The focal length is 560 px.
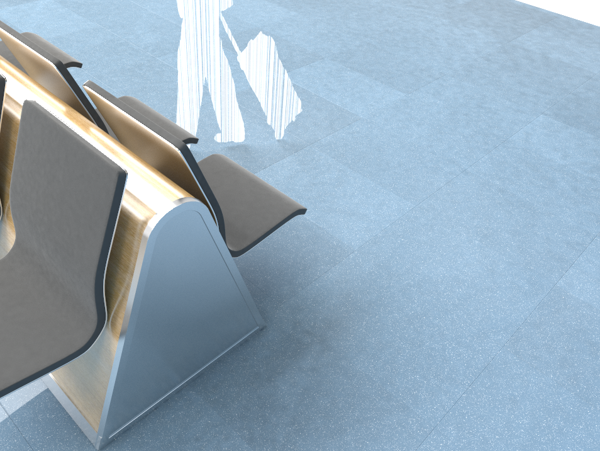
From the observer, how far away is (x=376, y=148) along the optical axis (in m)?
3.22

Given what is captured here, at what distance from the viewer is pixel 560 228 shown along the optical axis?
2792 mm

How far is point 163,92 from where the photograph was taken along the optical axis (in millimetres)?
3536

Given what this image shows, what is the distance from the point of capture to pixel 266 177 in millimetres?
2922

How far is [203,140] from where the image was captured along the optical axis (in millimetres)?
3147

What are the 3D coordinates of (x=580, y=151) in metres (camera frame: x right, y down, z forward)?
(1.69, -0.44, 3.38)

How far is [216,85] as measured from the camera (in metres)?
2.88

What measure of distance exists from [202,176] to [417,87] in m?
2.66

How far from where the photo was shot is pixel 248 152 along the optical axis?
309 centimetres

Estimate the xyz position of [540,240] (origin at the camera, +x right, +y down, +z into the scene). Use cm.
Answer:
(116, 7, 270)

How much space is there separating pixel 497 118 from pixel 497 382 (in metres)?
2.08

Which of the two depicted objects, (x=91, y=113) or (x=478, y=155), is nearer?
(x=91, y=113)

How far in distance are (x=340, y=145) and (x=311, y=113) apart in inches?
15.6

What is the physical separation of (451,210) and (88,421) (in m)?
1.92

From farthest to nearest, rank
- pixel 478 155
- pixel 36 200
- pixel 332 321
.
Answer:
1. pixel 478 155
2. pixel 332 321
3. pixel 36 200

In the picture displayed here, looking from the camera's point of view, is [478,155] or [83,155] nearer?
[83,155]

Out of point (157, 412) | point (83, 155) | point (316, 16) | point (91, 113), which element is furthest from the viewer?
point (316, 16)

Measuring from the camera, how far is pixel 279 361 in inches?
80.9

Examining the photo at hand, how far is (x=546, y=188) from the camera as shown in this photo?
10.0 ft

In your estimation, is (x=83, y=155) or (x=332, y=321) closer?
(x=83, y=155)

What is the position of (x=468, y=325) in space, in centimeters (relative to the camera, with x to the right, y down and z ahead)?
(68, 40, 226)

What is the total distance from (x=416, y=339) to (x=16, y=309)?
142 cm

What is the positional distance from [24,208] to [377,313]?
1.35m
